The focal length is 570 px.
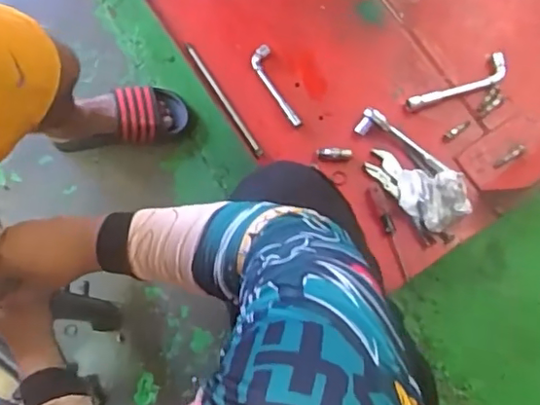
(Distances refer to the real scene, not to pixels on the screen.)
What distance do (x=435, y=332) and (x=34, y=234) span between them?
0.741 m

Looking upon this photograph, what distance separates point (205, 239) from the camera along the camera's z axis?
552mm

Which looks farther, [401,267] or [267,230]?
[401,267]

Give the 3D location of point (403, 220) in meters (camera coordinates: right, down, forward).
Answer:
(0.217, 0.029, 0.937)

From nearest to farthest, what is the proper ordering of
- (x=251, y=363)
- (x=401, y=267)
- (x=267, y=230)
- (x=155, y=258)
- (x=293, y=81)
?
(x=251, y=363), (x=267, y=230), (x=155, y=258), (x=401, y=267), (x=293, y=81)

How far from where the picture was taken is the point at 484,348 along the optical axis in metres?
1.054

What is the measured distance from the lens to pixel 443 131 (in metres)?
0.981

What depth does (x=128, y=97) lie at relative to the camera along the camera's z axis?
112.7cm

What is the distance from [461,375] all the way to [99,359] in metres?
0.671

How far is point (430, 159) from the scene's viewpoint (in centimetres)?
96.1

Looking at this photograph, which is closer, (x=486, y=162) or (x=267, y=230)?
(x=267, y=230)

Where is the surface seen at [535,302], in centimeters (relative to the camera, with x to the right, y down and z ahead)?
(49.0, 18.4, 106.1)

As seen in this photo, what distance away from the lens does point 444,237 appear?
0.933 meters

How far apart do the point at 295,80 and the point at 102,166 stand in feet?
1.464

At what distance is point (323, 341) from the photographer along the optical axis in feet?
1.123

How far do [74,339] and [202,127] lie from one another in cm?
48.3

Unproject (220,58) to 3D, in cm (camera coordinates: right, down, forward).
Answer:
(-8.8, -25.5, 102.0)

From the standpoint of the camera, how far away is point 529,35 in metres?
1.010

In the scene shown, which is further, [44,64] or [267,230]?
[44,64]

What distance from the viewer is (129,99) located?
3.696ft

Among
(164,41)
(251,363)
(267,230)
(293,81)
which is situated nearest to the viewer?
(251,363)

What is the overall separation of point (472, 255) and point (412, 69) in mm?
355

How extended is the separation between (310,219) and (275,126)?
511 millimetres
